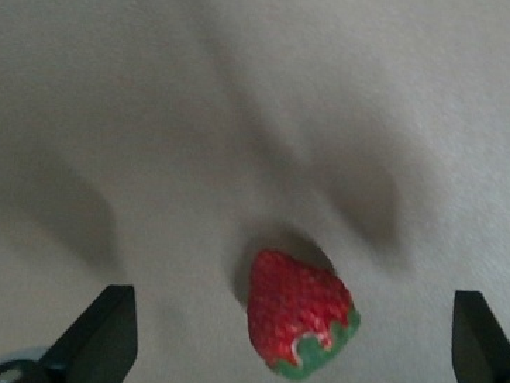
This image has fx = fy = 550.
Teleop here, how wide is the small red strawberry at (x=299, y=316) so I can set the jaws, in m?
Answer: Around 0.035 m.
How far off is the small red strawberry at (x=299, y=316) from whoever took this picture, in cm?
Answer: Around 15.3 cm.
